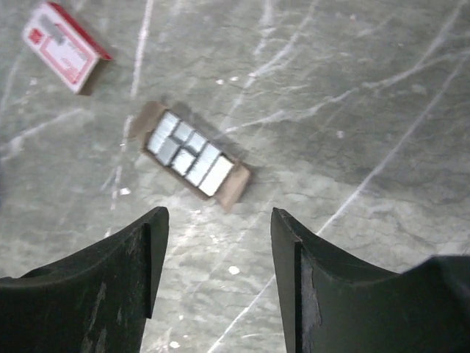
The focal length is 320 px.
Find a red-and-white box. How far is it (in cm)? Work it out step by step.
Position in the image: (70, 51)
Opposite edges: (45, 63), (81, 27)
Span in pixels = √((81 − 45)² + (63 − 27)²) = 51 px
True span ≈ 4.1 cm
Distance from the camera = focal length × true span / span in pixels = 320 × 4.1 / 51 = 25.7 cm
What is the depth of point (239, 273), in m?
0.25
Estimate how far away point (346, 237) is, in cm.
22.6
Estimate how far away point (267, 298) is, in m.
0.25
